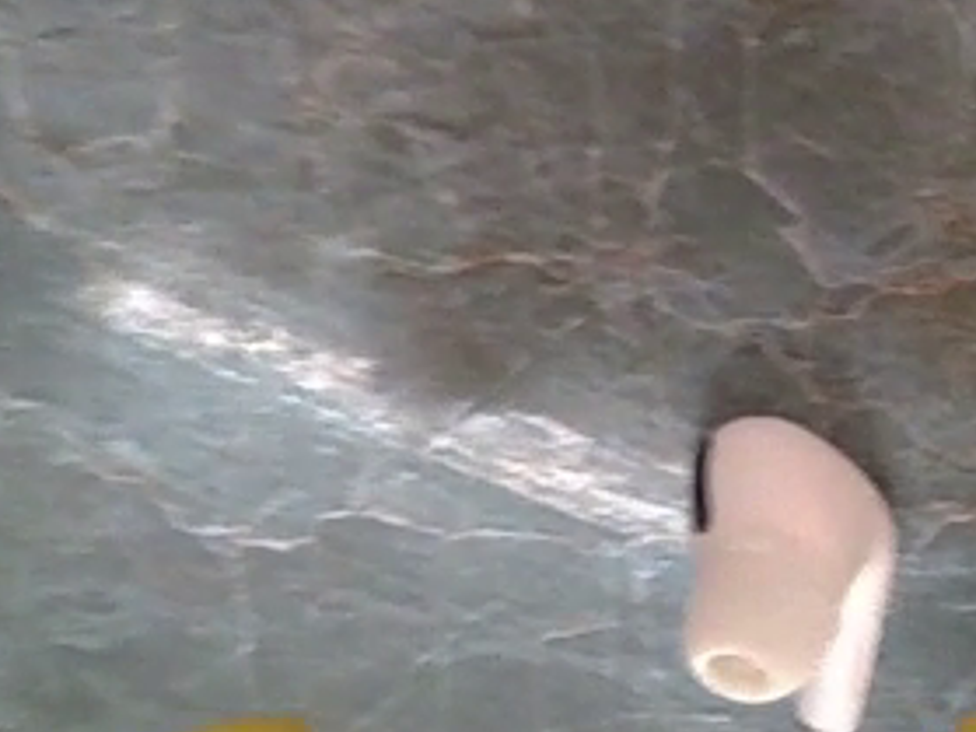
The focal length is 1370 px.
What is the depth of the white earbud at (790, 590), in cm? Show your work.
Real size ~ 2.1 cm
Edges: (782, 699), (803, 430)
Apparent size = sqrt((803 - 782)**2 + (699 - 430)**2) = 270 px
Distance from the camera = focal length * real size / apparent size = 1370 * 2.1 / 270 = 10.7 cm
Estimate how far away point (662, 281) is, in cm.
11.5
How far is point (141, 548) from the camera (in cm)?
12.9
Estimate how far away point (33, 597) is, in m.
0.132
